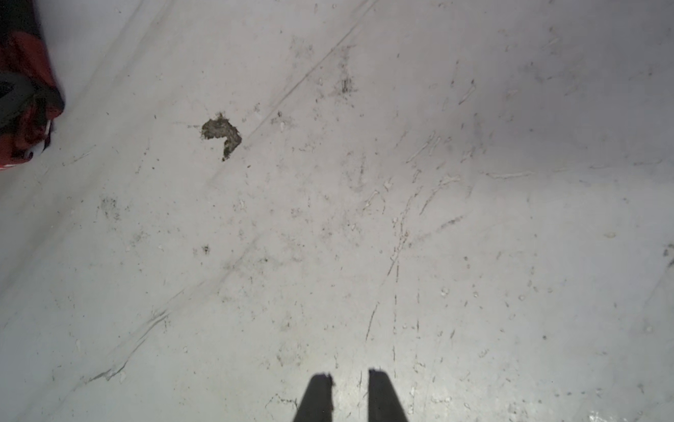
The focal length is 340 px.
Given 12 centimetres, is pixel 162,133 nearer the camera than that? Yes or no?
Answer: no
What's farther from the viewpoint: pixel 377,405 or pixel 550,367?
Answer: pixel 550,367
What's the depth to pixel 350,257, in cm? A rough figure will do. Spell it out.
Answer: nineteen centimetres
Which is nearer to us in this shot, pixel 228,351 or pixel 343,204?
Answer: pixel 343,204
